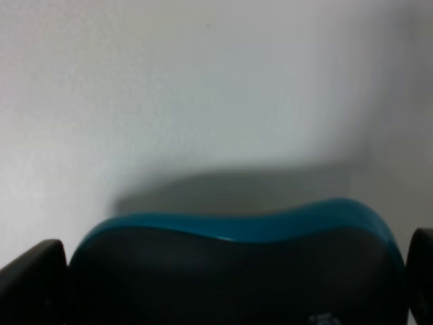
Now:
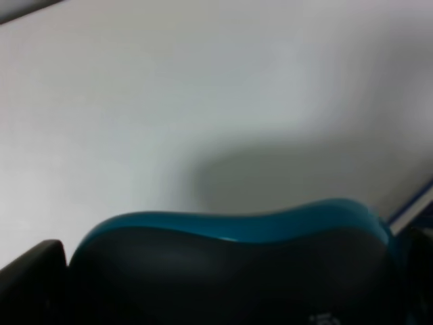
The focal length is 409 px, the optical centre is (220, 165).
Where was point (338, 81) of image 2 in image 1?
out of view
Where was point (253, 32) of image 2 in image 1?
out of view
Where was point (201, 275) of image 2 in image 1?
moved
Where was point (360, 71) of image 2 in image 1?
out of view
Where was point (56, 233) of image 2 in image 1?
hidden
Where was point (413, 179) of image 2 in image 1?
out of view
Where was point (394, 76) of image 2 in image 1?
out of view
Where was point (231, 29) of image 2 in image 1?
out of view
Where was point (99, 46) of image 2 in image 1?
out of view
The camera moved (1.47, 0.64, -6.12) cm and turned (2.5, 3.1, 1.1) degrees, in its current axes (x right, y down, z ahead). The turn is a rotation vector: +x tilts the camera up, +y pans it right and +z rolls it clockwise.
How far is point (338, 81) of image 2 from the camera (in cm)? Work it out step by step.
Same point in image 1: out of view, so can't triangulate
Depth by eye ≈ 23.7 cm
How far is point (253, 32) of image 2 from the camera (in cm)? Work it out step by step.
Same point in image 1: out of view, so can't triangulate
Depth by eye ≈ 22.9 cm
